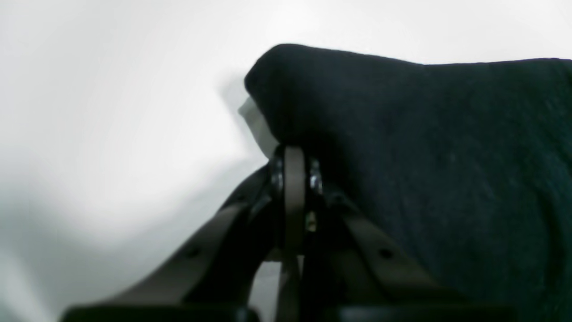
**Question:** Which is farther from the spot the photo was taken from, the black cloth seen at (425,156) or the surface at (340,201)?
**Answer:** The black cloth seen at (425,156) sits farther back.

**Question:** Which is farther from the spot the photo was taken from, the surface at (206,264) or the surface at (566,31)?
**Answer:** The surface at (566,31) sits farther back.

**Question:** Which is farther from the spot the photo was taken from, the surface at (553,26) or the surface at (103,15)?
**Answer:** The surface at (553,26) sits farther back.

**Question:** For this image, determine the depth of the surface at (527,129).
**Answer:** 5.5 inches or so.

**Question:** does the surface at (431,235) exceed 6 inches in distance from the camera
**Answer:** No.

